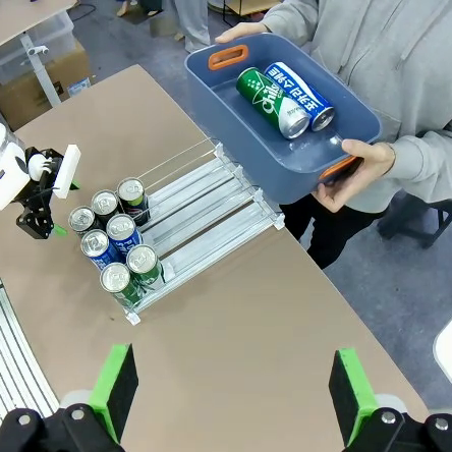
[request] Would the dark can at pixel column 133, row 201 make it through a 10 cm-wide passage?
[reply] yes
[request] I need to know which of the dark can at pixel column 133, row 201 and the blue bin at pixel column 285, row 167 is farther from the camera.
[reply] the dark can
